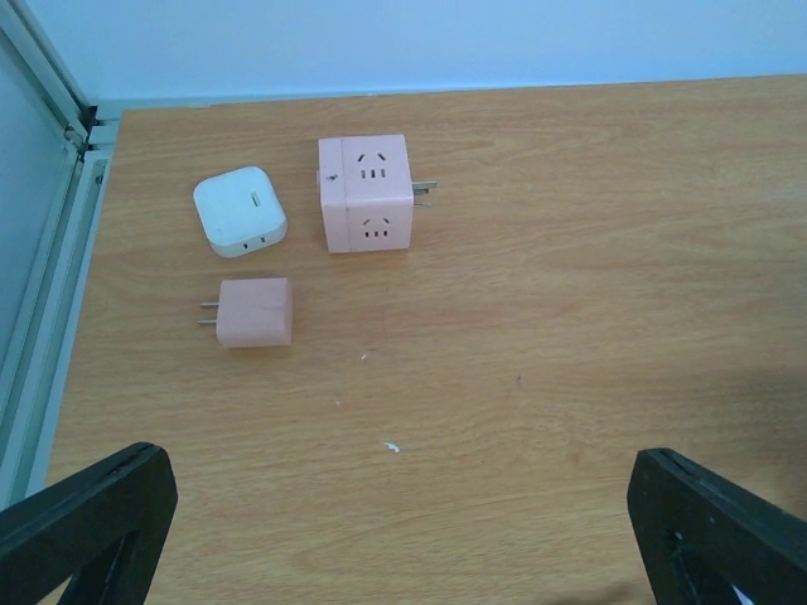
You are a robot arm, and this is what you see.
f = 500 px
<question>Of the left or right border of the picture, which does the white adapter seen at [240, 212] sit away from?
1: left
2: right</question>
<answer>2</answer>
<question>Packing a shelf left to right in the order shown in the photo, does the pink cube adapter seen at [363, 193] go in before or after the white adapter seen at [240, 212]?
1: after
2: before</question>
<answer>1</answer>
